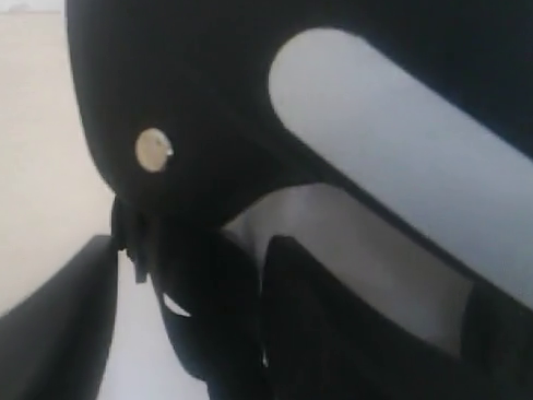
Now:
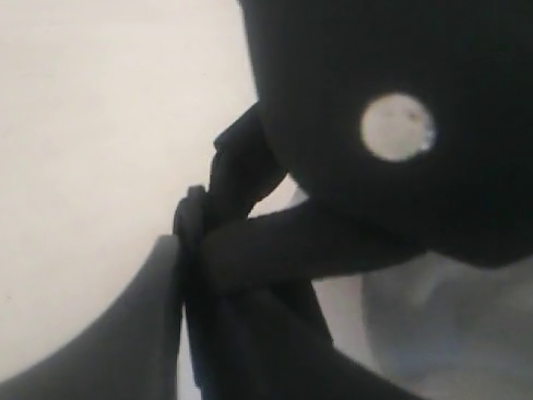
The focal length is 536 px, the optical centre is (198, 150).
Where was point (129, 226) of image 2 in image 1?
[83, 225]
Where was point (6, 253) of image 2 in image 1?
out of view
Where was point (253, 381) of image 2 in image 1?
on the gripper
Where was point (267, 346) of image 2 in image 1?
on the gripper
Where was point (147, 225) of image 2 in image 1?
[100, 224]
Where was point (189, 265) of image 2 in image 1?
on the gripper
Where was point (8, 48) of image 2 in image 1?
out of view
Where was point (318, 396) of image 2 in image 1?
on the gripper
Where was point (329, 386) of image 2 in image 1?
on the gripper
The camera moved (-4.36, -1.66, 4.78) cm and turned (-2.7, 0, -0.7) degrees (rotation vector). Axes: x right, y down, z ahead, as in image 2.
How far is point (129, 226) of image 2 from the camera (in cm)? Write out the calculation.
Same point in image 1: (83, 225)
Lens distortion: small
Without the rotation = (83, 225) rotated by (2.7, 0, 0.7) degrees = (83, 198)
Disparity in x = 83 − 129 = -46 px
Pixels from centre = 83 − 198 = -115 px
Depth = (focal length × move right − pixels from centre × move ahead) / disparity = (536 × (-4.36) − (-115) × 4.78) / (-46) = (-2336.96 − (-549.7)) / (-46) = -1787.26 / (-46) = 38.9 cm
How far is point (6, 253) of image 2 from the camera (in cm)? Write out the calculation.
Same point in image 1: out of view, so can't triangulate
Depth by eye ≈ 34.2 cm
